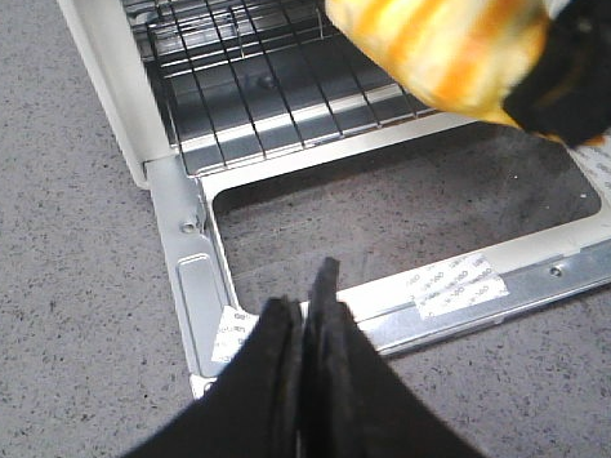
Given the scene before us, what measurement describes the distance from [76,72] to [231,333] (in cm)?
29.3

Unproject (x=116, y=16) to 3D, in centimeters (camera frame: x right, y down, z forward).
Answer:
(-9.0, -10.2, 30.1)

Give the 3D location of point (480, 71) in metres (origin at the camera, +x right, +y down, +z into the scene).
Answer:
(0.080, -0.072, 0.286)

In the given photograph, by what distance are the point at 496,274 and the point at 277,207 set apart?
5.89 inches

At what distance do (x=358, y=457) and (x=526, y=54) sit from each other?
24.8cm

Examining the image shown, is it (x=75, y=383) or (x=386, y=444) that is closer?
(x=386, y=444)

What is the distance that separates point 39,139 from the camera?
470 millimetres

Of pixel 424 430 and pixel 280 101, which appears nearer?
pixel 424 430

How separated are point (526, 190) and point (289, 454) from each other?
14.46 inches

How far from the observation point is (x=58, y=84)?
1.653 ft

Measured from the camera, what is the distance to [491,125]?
0.452 meters

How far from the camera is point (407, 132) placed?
0.403m

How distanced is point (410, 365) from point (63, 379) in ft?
0.637

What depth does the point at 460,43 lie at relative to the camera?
287 millimetres

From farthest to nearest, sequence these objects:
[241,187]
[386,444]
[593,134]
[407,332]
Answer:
[241,187] > [407,332] > [593,134] > [386,444]

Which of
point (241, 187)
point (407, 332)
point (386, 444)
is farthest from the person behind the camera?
point (241, 187)

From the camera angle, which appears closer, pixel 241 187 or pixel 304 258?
pixel 304 258

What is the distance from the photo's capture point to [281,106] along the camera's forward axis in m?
0.414

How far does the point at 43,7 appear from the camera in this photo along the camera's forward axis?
56.4 centimetres

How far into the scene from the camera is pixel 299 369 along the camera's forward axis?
0.368 feet

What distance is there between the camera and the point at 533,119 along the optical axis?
11.09 inches

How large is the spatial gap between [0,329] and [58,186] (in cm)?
10.8

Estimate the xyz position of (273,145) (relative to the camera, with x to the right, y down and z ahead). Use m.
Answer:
(-0.020, -0.053, 0.398)
